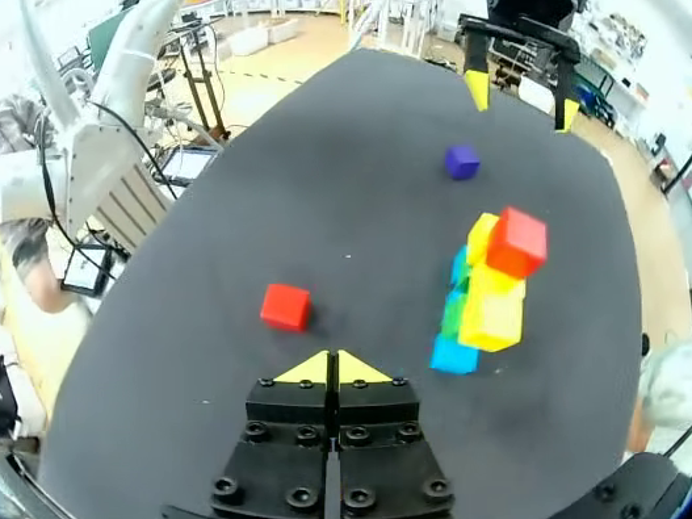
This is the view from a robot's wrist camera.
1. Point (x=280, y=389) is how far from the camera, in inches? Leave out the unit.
3.1
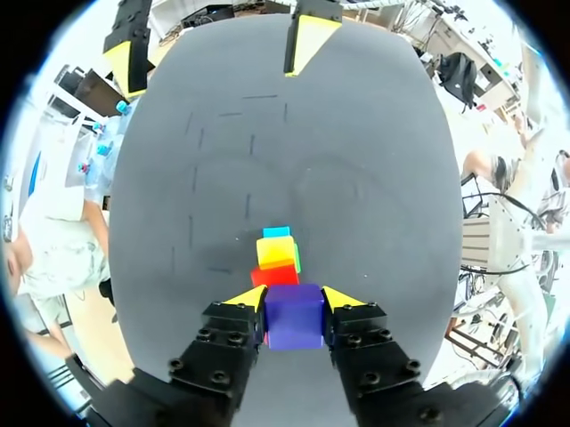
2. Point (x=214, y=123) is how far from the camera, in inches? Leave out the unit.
9.8
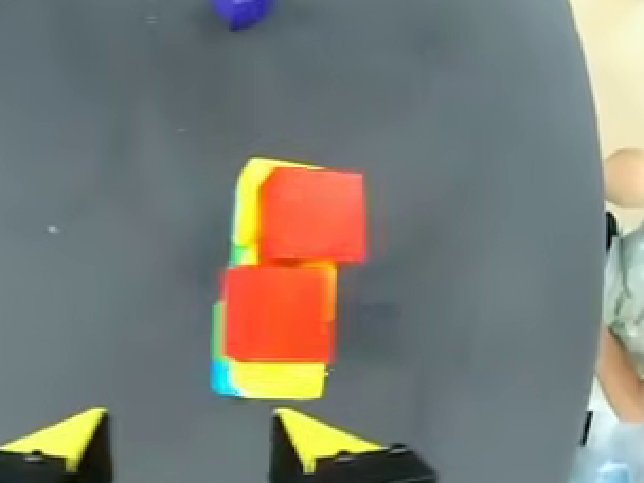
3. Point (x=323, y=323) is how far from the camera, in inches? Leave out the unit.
6.0
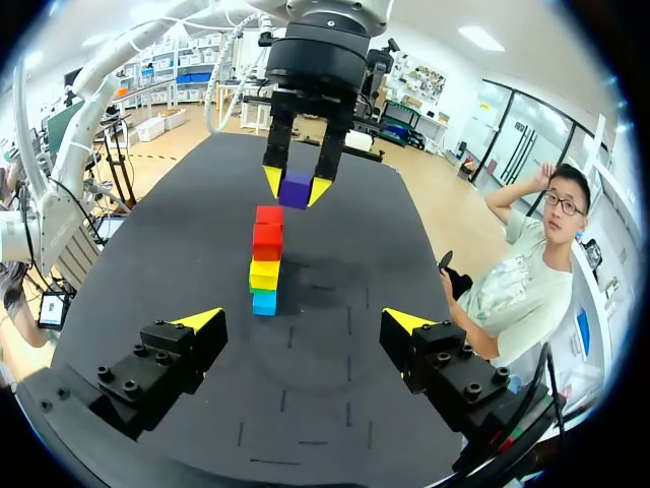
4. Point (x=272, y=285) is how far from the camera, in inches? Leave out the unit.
9.3
